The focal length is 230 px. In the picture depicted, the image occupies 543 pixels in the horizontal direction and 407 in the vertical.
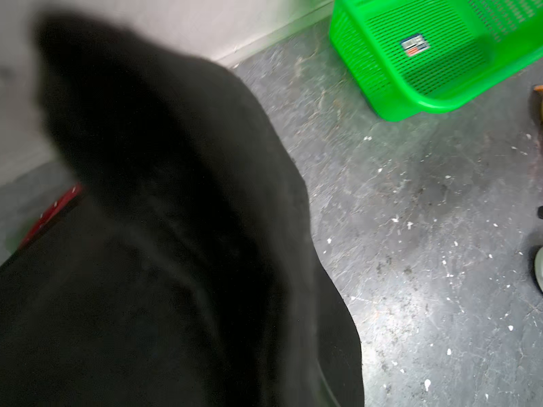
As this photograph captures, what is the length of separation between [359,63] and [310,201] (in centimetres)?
21.3

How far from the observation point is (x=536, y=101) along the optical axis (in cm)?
42.4

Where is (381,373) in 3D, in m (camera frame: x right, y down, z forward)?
(0.143, 0.205, 0.299)

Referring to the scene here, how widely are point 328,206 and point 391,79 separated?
0.171m

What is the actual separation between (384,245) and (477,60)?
0.394 meters

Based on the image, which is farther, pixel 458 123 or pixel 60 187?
pixel 458 123

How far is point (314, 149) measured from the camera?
34.3cm

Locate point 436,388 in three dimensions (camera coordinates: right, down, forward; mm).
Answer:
(219, 228, 304)

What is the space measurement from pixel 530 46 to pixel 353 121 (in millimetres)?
328

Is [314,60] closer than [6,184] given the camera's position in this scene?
No

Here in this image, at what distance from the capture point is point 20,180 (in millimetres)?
288

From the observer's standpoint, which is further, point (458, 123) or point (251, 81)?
point (458, 123)

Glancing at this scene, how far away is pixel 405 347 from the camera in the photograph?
1.010ft

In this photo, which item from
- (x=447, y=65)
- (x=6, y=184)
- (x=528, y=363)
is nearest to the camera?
(x=6, y=184)

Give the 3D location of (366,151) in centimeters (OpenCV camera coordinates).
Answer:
(15.1, -7.8, 35.5)

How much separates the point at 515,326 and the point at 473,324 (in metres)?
0.072

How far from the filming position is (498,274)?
13.62 inches

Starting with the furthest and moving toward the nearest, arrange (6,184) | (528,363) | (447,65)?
(447,65), (528,363), (6,184)

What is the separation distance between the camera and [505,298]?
13.40 inches

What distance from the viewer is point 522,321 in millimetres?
338

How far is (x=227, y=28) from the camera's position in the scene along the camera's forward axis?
316 mm

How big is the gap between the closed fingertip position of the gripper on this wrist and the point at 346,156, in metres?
0.300

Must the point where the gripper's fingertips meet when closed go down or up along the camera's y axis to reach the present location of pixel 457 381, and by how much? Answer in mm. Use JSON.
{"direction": "down", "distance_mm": 177}

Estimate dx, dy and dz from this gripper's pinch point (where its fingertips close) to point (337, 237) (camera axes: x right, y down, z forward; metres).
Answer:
(0.092, -0.002, 0.227)

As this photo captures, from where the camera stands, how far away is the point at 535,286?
0.351 meters

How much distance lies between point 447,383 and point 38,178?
58.4 centimetres

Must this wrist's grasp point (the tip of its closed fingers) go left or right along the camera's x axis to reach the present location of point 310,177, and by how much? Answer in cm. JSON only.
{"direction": "right", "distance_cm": 5.5}
